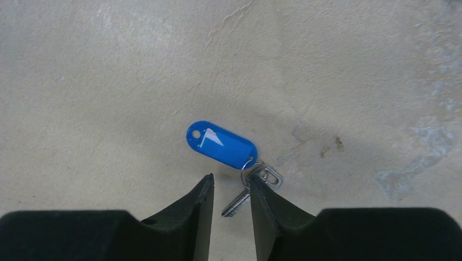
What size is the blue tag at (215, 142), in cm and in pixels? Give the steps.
Physical size ≈ 4.9 cm
Edges: (188, 129), (255, 161)
Size in the image = √((255 − 188)² + (161 − 129)²) = 74 px
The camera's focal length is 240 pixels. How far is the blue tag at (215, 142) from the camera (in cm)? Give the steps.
Distance = focal length × physical size ÷ size in the image = 240 × 4.9 ÷ 74 = 15.9 cm
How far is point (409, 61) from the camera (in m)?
0.138
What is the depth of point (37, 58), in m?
0.145
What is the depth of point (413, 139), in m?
0.152
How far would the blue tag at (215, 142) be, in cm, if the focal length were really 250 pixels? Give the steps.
Distance = focal length × physical size ÷ size in the image = 250 × 4.9 ÷ 74 = 16.6 cm
